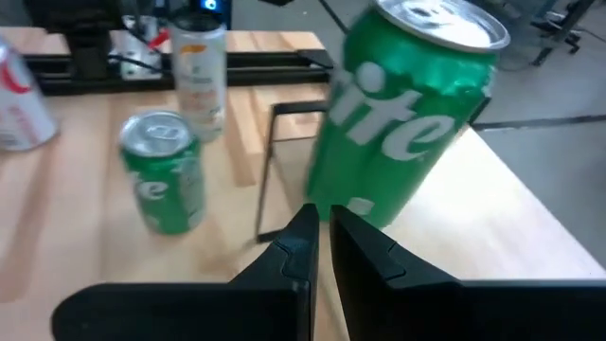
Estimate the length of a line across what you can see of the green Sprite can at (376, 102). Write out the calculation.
True size ≈ 5.8 cm
Edges: (332, 83), (452, 136)
Size in pixels = √((452 - 332)² + (136 - 83)²) = 131 px
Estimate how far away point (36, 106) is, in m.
0.339
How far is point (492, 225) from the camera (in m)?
0.219
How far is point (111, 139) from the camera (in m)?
0.391
